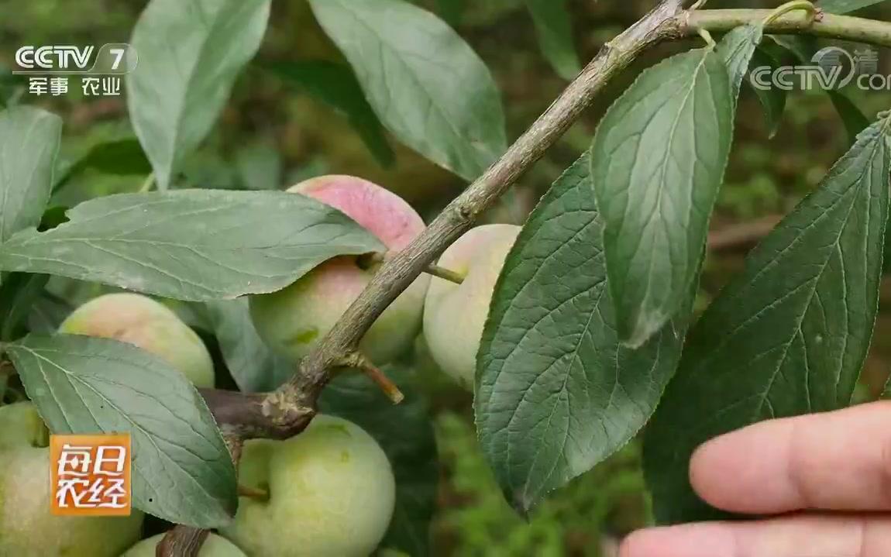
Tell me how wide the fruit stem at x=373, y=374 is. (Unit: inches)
0.1 in
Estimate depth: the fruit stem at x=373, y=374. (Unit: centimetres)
28.1 cm
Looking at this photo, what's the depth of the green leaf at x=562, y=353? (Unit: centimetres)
26.7 cm
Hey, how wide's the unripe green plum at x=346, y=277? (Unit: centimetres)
4.3 cm
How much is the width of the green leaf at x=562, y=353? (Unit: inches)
1.6 in
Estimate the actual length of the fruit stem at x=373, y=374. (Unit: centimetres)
1.6 cm
